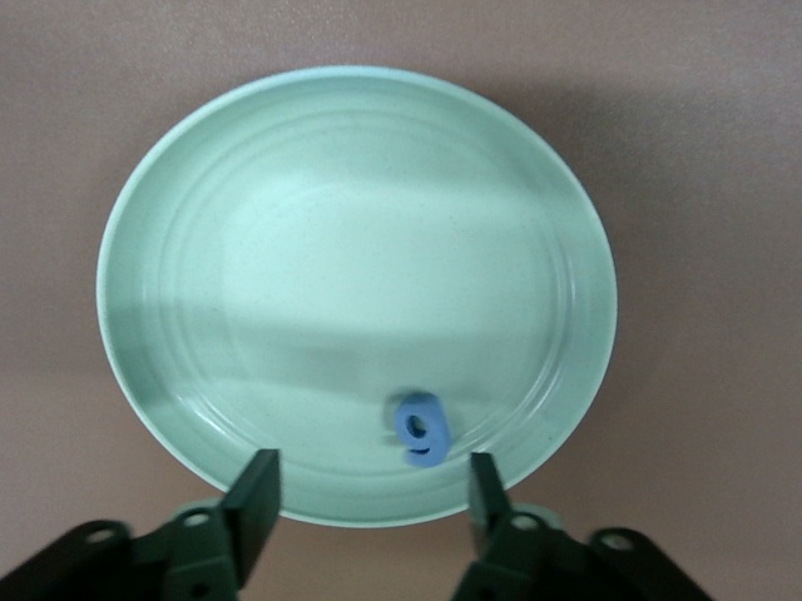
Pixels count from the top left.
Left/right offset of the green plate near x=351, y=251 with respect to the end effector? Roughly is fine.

1 centimetre left.

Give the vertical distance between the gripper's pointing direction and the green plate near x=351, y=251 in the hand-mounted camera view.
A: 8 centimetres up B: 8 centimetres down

A

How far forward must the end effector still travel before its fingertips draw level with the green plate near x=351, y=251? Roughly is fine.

4 centimetres.

